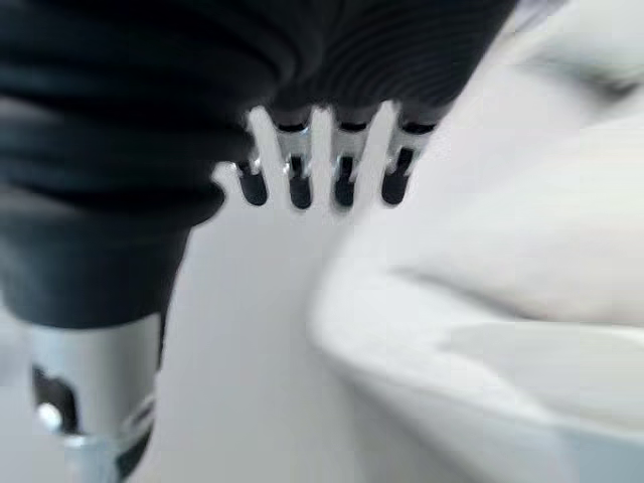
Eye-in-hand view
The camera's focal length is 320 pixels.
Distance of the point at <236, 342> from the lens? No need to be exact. It's 47 cm away.
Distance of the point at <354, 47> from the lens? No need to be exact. It's 7 cm away.
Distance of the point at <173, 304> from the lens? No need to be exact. It's 47 cm away.
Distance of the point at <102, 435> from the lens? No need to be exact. It's 6 cm away.
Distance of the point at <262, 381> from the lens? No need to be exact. It's 47 cm away.
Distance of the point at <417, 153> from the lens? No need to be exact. It's 14 cm away.
